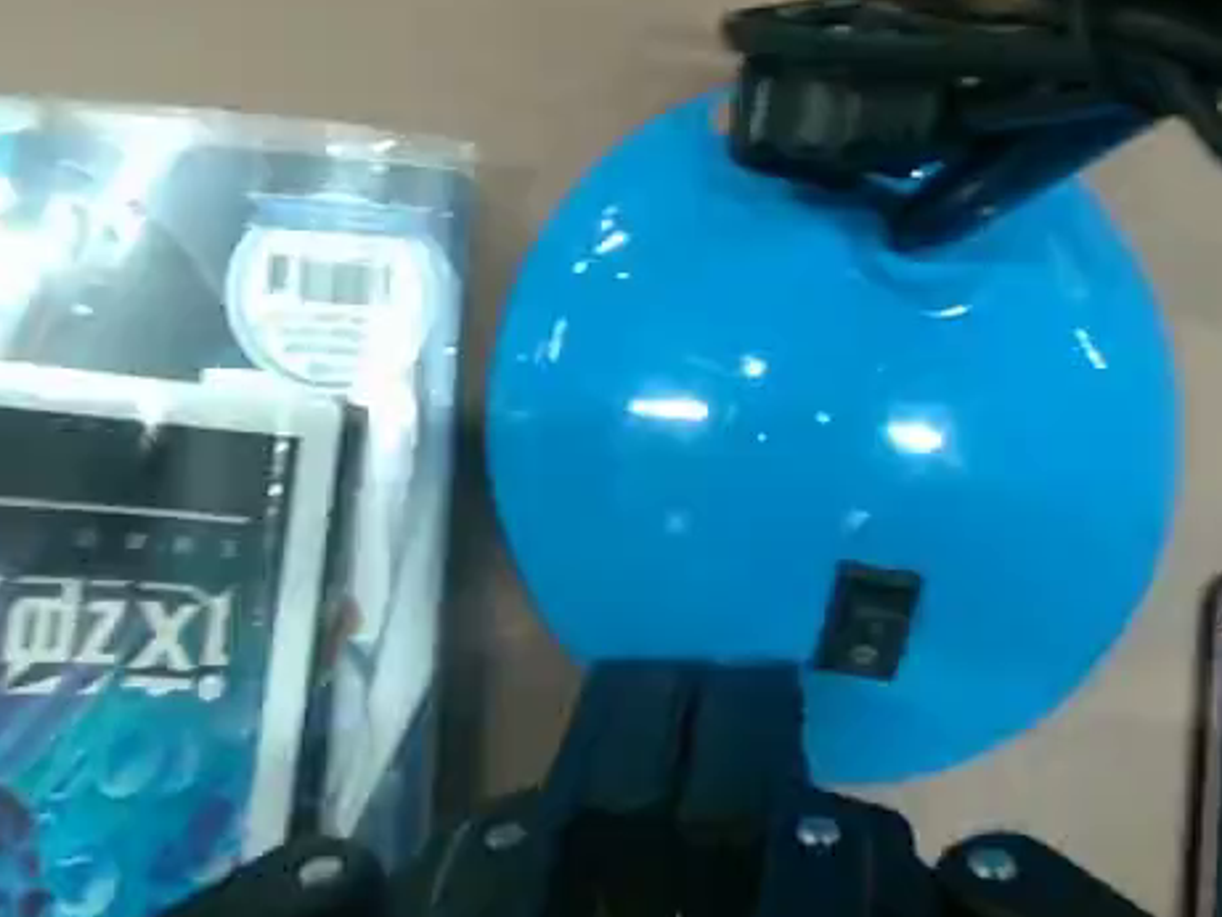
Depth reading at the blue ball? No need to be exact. Approx. 0.19 metres.
